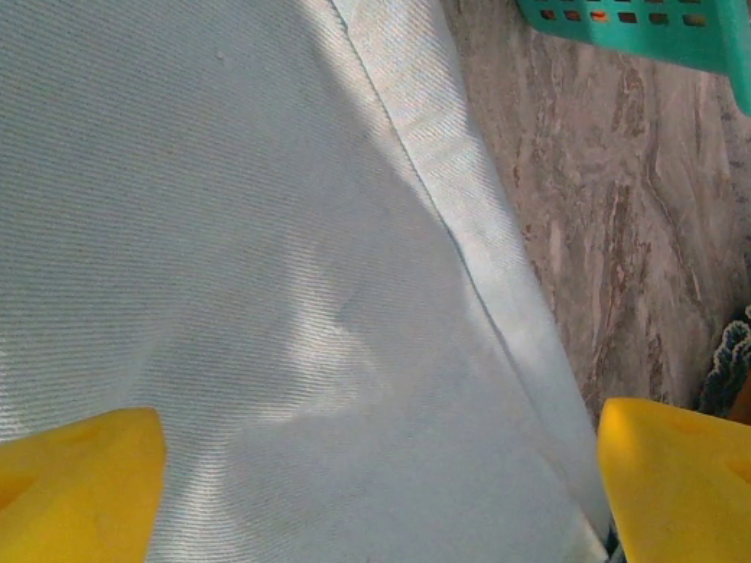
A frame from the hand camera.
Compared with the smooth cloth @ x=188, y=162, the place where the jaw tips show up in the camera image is lower.
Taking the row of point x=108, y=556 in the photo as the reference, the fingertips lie above it.
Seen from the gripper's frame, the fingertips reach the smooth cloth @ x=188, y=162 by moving 1.8in left, 0.9in up and 2.5in forward.
